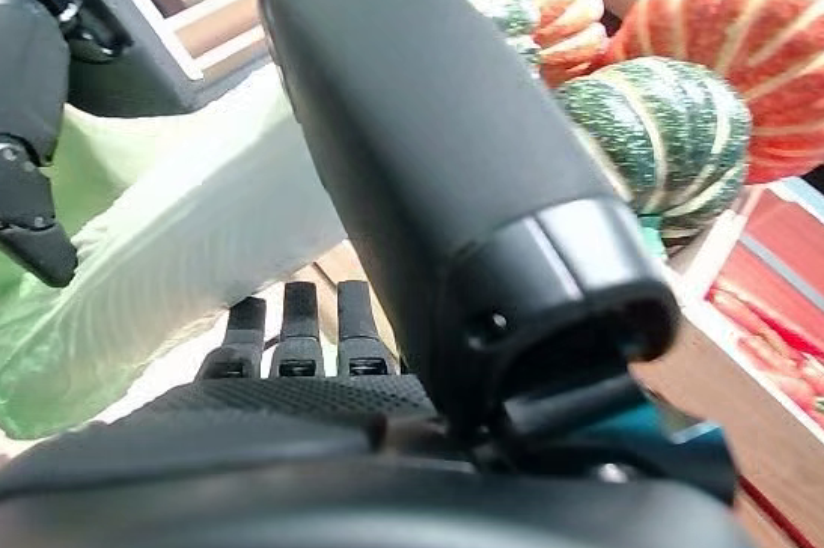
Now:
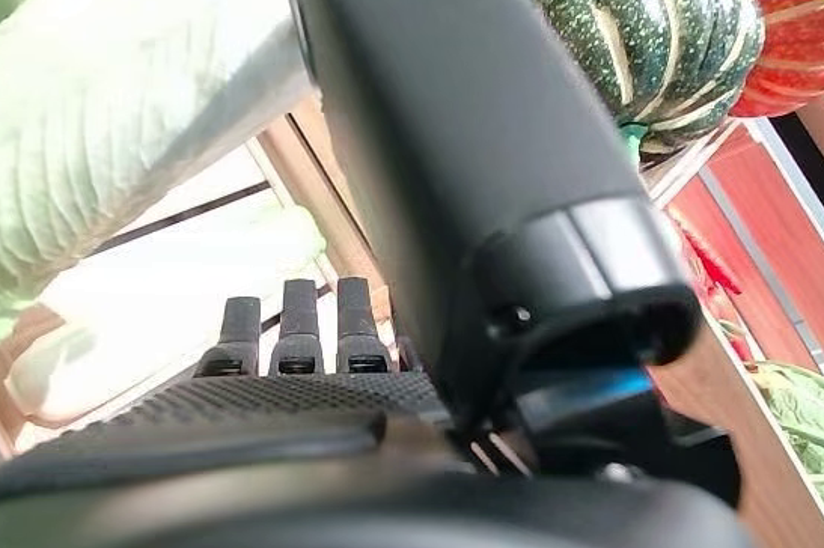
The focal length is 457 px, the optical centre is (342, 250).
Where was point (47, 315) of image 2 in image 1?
hidden
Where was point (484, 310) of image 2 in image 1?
on the gripper
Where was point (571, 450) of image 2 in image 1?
on the gripper
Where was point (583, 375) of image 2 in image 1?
on the gripper
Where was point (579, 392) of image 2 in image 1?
on the gripper
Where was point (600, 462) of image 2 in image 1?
on the gripper
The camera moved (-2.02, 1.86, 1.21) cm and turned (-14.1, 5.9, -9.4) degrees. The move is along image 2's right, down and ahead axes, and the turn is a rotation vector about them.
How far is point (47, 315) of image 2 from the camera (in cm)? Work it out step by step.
In image 1: hidden, so can't triangulate
Estimated depth ≈ 27.8 cm
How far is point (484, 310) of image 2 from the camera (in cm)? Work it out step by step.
In image 1: it moves with the camera, so can't triangulate
Estimated depth ≈ 5.6 cm
